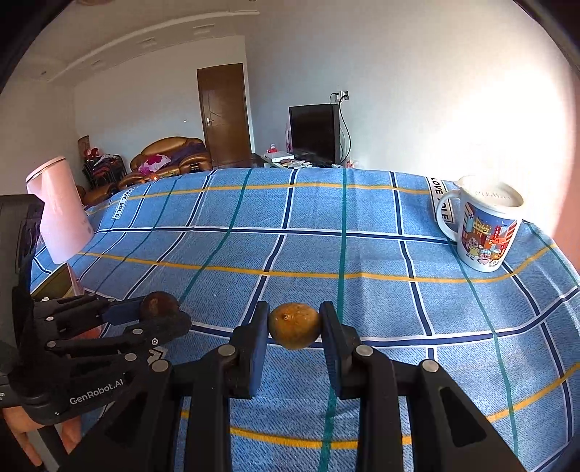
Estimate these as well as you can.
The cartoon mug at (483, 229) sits 17.7 cm from the camera.
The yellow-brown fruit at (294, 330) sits 10.2 cm from the camera.
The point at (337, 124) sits 130.1 cm from the camera.
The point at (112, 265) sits 26.3 cm from the camera.
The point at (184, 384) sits 6.1 cm from the camera.
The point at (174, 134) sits 329.1 cm from the camera.
